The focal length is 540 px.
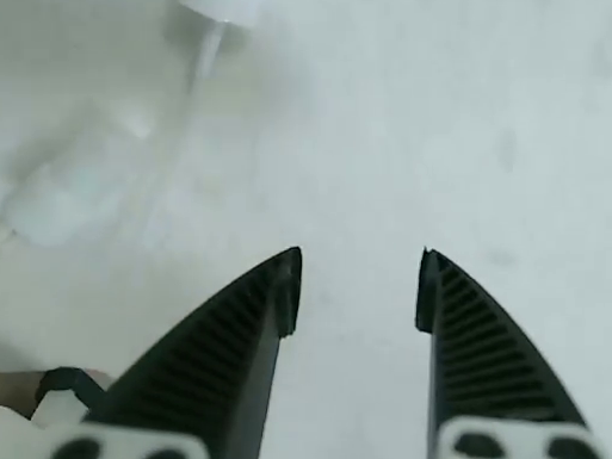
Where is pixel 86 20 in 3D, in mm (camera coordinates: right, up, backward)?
(-68, 65, -172)

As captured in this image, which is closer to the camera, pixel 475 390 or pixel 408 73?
pixel 475 390

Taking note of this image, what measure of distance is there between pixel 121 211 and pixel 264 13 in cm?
8.4

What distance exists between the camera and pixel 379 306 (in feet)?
0.666

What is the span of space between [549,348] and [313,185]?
4.43 inches

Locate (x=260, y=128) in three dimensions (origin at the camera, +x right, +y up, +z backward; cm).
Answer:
(-1.5, 3.4, -18.0)

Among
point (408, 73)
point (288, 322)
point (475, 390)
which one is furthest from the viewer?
point (408, 73)

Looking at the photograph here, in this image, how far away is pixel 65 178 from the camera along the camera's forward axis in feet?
0.629

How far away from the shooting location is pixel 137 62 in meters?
0.175

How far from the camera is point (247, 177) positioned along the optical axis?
0.612 ft

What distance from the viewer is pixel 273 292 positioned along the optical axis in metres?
0.120

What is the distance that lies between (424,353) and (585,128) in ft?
0.334

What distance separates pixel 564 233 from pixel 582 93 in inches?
1.94

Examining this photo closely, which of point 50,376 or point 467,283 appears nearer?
point 467,283

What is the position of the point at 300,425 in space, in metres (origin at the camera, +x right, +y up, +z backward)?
(-0.002, -0.081, -0.226)

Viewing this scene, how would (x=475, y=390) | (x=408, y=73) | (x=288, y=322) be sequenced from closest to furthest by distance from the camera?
(x=475, y=390), (x=288, y=322), (x=408, y=73)

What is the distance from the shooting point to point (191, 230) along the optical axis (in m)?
0.196

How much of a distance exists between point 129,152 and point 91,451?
127mm

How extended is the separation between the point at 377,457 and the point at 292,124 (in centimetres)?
14.6

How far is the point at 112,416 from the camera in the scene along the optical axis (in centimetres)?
8.6

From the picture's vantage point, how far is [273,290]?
0.394 ft

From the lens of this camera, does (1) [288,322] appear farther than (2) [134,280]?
No

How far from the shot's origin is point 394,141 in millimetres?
178
